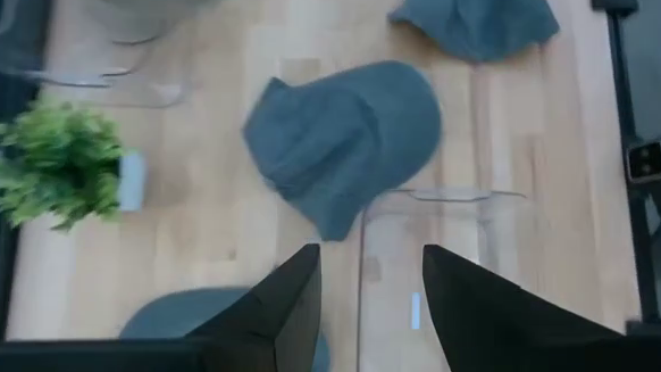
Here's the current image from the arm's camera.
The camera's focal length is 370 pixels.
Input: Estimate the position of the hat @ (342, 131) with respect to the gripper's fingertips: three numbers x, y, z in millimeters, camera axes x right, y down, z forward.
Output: (-1, -82, 278)
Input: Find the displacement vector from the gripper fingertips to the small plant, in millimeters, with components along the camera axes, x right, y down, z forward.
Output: (-243, -36, 196)
